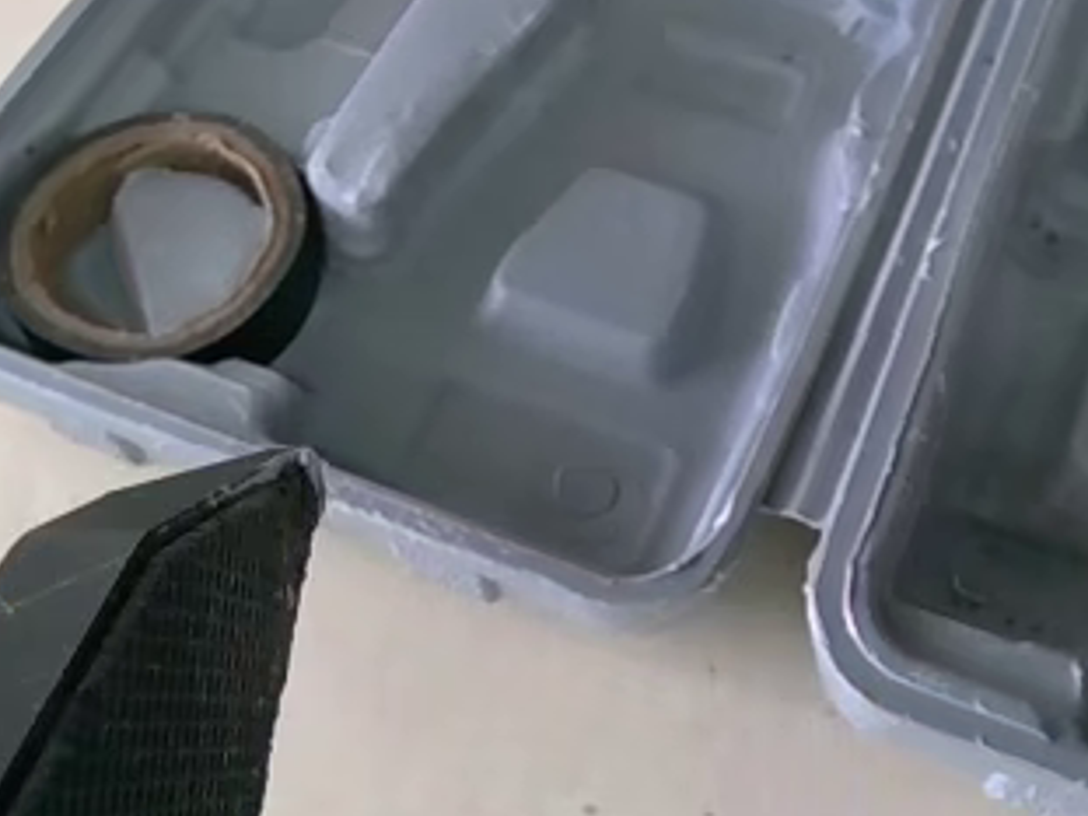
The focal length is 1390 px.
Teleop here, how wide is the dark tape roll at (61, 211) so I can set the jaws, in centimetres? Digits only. 4.3
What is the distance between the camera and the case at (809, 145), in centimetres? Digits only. 20.6
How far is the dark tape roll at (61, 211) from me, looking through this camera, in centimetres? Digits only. 19.1
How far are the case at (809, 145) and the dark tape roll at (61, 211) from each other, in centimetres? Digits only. 10.7
